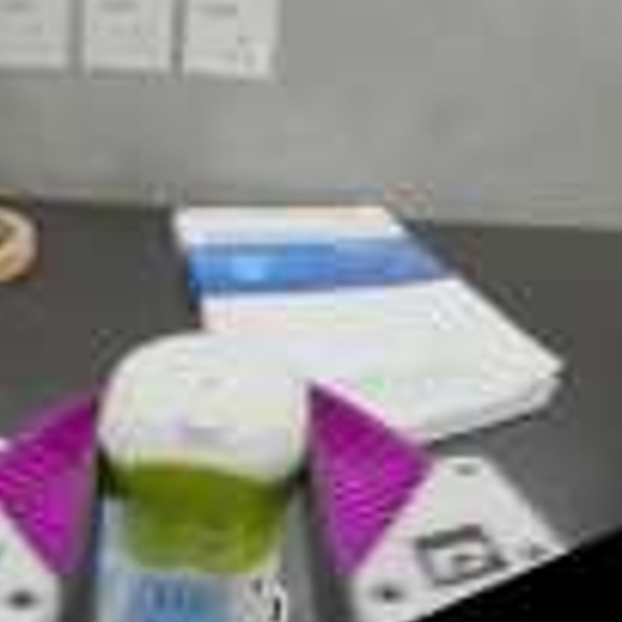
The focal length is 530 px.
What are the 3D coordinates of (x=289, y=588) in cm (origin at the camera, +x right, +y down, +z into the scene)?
(-0.2, 12.4, 21.2)

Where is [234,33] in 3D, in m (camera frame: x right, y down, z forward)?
(-0.066, -0.262, 0.455)

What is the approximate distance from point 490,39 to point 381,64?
13.6 centimetres

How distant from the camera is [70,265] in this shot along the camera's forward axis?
412 mm

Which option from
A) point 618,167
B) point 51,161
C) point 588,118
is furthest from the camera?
point 618,167

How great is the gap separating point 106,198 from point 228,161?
136 millimetres

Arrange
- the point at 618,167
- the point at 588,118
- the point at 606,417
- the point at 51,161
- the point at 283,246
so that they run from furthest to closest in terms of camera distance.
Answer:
the point at 618,167, the point at 588,118, the point at 51,161, the point at 283,246, the point at 606,417

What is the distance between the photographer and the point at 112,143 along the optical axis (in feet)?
1.614

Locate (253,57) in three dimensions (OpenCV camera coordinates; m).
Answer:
(-0.050, -0.242, 0.471)

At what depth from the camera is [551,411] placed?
0.337 m

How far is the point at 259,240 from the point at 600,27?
1.647 feet

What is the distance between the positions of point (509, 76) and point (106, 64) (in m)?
0.438

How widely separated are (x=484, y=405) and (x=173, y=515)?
228mm

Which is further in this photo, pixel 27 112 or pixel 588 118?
pixel 588 118

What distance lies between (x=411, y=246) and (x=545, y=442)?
0.778ft

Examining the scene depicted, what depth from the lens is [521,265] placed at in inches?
20.94

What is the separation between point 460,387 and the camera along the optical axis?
0.322 meters

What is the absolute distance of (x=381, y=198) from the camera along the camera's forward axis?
1.901ft

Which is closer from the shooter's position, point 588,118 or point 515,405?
point 515,405

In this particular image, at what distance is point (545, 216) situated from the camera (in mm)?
638

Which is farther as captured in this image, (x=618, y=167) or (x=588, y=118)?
(x=618, y=167)

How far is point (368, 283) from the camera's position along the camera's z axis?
0.421 m

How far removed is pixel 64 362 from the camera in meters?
0.311
